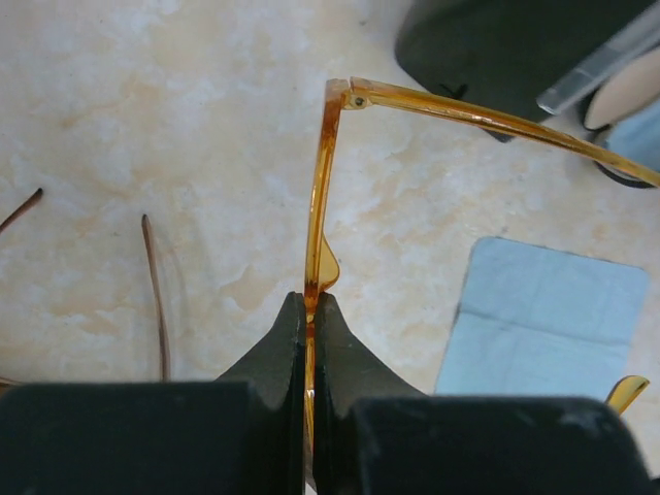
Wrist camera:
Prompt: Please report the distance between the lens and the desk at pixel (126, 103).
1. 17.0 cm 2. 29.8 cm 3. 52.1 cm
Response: 2

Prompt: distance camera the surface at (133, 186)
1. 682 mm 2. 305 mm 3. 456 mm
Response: 2

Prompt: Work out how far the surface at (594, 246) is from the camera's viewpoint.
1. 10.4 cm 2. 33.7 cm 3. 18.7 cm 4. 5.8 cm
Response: 2

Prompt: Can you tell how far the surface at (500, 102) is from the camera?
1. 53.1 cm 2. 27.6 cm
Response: 2

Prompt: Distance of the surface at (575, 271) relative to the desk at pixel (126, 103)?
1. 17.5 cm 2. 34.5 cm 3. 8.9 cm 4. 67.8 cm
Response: 2

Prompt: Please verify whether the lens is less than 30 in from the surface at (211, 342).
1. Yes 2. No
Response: 1

